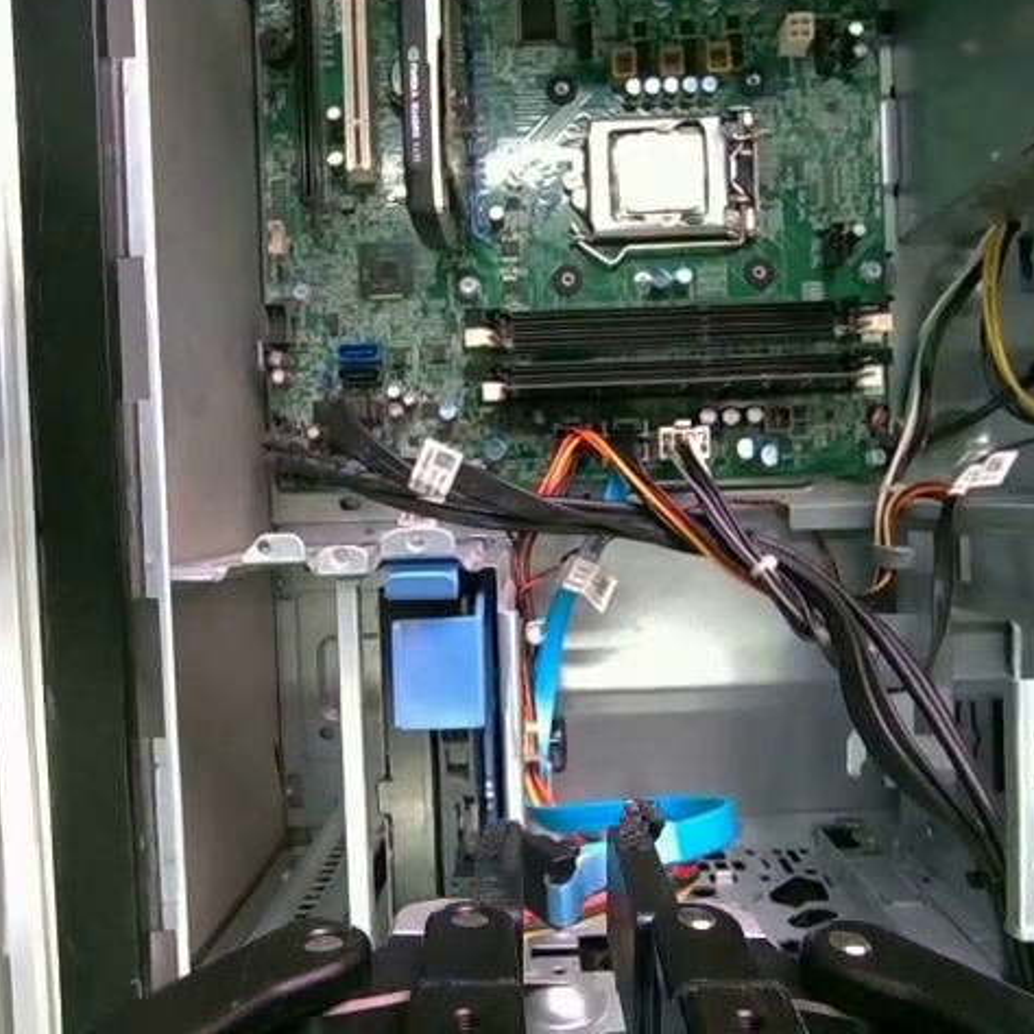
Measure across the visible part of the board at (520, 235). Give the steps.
Real size ~ 24.2 cm
Edges: (267, 235), (884, 235)
Size in pixels = 884 - 267 = 617 px
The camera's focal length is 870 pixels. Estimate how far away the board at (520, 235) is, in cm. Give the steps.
Depth = focal length * real size / size in pixels = 870 * 24.2 / 617 = 34.1 cm
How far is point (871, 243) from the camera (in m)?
0.337
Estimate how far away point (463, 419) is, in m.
0.341
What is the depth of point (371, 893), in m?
0.211
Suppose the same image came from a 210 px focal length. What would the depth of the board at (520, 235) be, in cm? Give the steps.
Depth = focal length * real size / size in pixels = 210 * 24.2 / 617 = 8.2 cm
